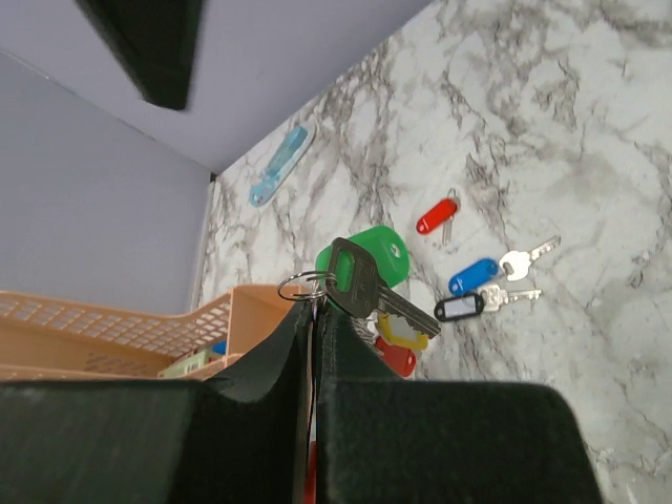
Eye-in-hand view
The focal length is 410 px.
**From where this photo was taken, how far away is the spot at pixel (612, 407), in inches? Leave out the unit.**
10.6

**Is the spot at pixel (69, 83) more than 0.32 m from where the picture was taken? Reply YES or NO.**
YES

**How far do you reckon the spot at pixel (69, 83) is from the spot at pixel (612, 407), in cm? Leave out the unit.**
87.1

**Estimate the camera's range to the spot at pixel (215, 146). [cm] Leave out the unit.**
83.7

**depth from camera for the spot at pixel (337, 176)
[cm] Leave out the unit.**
56.9

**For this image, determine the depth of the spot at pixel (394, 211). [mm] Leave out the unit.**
471

